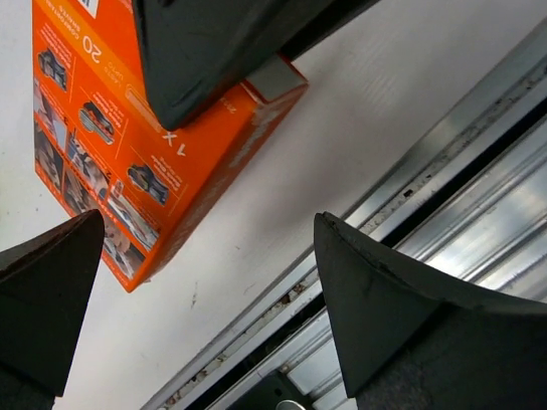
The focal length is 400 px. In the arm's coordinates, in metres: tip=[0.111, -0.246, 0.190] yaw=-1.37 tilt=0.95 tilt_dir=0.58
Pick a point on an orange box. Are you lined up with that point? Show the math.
Orange box: pixel (106, 156)
Spot straight below the gripper: (209, 218)
Gap right in the picture ≈ -0.042 m
Gap up in the picture ≈ 0.024 m
Picture right, in the arm's axes = (cos(yaw), sin(yaw)) = (cos(-1.37), sin(-1.37)) = (0.199, -0.980)
Picture up, in the arm's axes = (-sin(yaw), cos(yaw)) = (0.980, 0.199)
Move = gap right × picture right + gap up × picture up = -0.042 × (0.199, -0.980) + 0.024 × (0.980, 0.199) = (0.015, 0.046) m
Goal = tip + move = (0.111, -0.246) + (0.015, 0.046) = (0.126, -0.200) m
Length of the move = √(0.015² + 0.046²) = 0.048 m
Lined up (within 0.02 m)? 0.048 ≥ 0.02, so no
